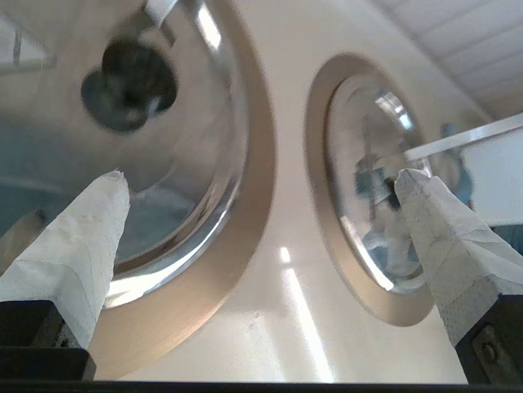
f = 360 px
* **required jaw opening for the knob:** 4.5 cm
* **the knob camera range:** 21.5 cm
